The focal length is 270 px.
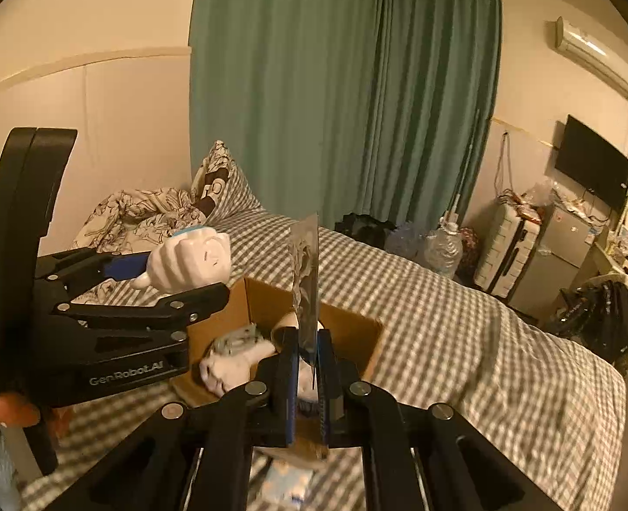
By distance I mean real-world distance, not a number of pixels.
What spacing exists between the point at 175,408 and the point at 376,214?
2.397 metres

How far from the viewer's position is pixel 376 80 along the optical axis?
1.740 m

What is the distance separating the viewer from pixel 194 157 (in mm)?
782

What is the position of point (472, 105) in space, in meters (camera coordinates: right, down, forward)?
(1.193, -1.133, 1.528)

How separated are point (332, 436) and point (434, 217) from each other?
7.432 feet

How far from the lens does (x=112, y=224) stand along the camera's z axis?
51.7cm

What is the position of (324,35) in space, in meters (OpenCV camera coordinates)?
(0.063, -1.146, 1.053)

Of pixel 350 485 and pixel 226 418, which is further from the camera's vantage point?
pixel 350 485

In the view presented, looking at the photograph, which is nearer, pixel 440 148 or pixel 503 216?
pixel 503 216

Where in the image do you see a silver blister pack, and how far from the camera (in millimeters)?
[308, 287], 105 millimeters

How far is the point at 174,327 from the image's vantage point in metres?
0.115

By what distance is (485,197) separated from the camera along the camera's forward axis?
1720 mm

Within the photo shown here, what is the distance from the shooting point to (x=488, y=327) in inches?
16.47

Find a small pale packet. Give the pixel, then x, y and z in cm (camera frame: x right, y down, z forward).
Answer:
[288, 484], at (-2.7, 26.5, 22.7)

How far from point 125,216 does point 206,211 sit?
0.243 m

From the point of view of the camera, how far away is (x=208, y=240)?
0.530 feet

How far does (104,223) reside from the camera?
0.481 meters

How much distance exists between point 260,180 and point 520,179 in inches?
70.77

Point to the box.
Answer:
[372,335]

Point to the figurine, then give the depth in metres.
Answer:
(193, 260), 0.150 metres

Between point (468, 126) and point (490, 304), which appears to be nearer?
point (490, 304)
